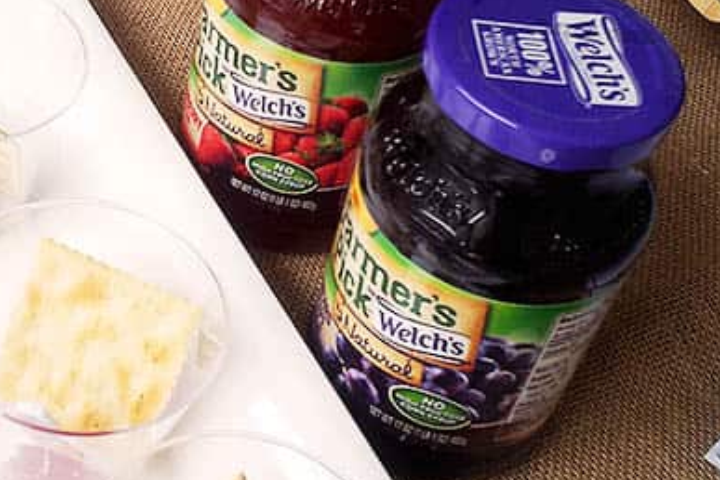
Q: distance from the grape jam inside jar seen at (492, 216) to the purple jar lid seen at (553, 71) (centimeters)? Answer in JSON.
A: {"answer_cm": 3.8}
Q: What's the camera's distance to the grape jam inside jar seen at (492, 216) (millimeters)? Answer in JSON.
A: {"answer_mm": 518}
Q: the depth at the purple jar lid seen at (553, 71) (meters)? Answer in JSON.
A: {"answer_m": 0.509}
